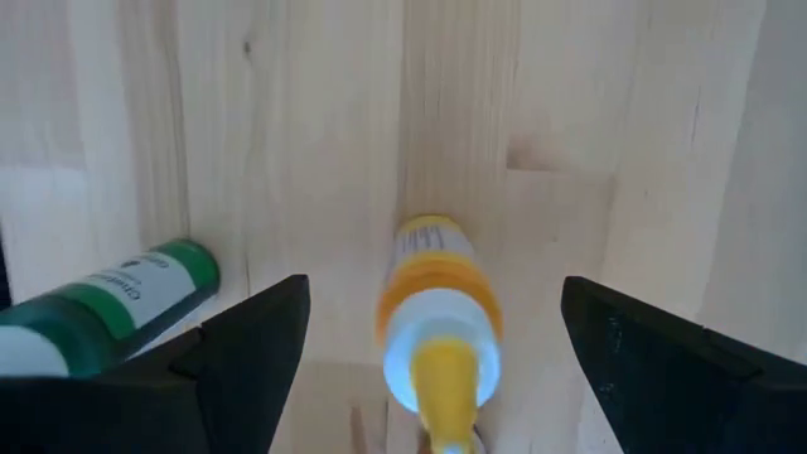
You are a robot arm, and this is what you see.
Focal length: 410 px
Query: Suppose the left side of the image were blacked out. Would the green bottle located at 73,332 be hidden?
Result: Yes.
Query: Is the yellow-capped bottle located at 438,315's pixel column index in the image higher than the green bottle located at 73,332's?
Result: Yes.
